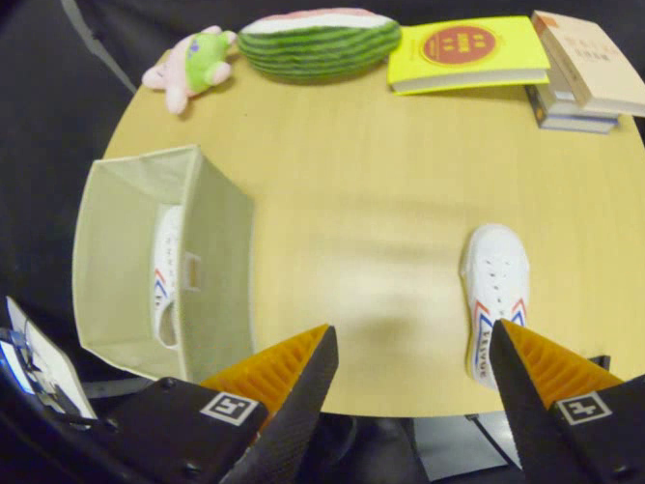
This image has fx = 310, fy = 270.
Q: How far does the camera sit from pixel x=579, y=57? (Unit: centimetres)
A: 27.1 cm
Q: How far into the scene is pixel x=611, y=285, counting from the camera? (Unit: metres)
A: 0.290 m
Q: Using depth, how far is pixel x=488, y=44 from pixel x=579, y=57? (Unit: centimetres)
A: 16.0 cm
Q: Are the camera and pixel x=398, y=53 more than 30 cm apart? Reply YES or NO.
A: YES
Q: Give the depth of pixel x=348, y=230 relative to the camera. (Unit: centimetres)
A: 40.9 cm
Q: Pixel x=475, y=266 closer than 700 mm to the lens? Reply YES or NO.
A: YES
